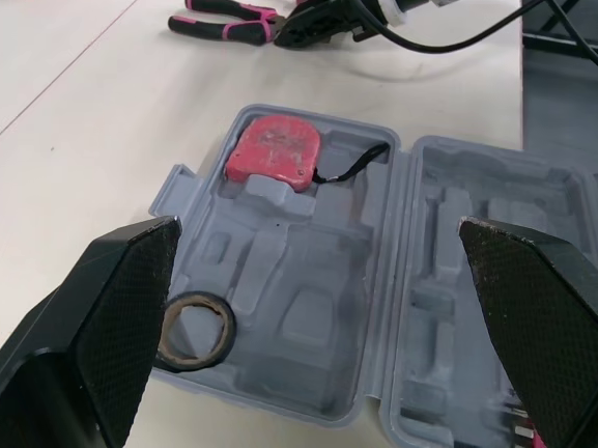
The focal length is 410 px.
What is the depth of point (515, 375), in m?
0.078
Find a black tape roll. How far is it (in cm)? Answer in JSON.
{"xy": [175, 362], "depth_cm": 20.5}
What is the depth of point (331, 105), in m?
0.341
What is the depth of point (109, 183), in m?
0.295
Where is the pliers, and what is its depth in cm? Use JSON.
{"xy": [260, 25], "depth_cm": 37.1}
